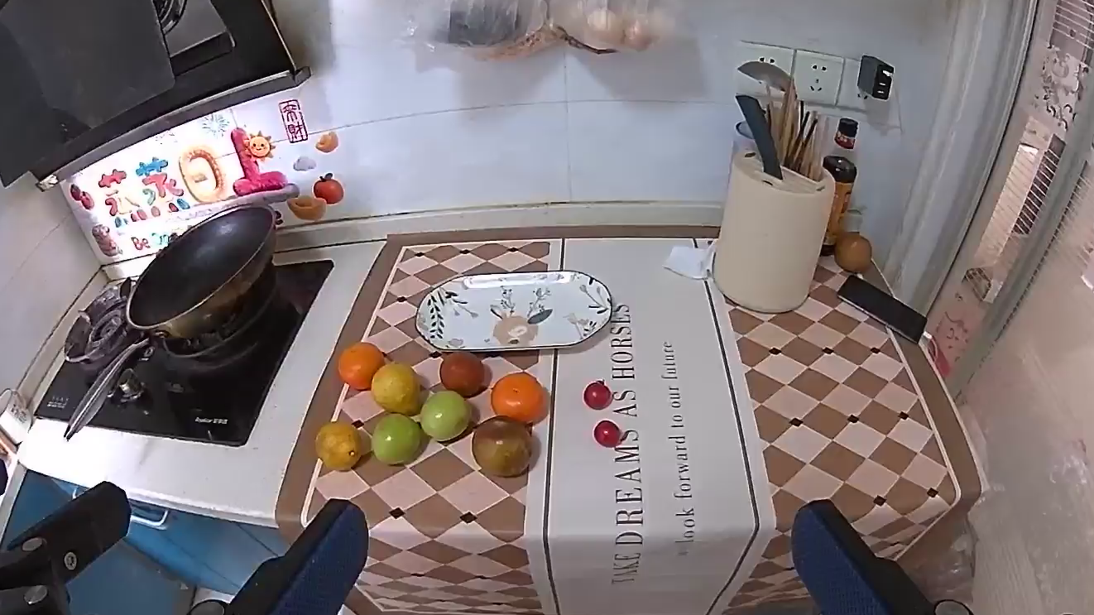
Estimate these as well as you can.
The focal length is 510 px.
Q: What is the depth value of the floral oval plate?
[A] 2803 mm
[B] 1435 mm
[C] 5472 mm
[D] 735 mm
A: D
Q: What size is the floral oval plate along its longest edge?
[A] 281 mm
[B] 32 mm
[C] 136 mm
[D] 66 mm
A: A
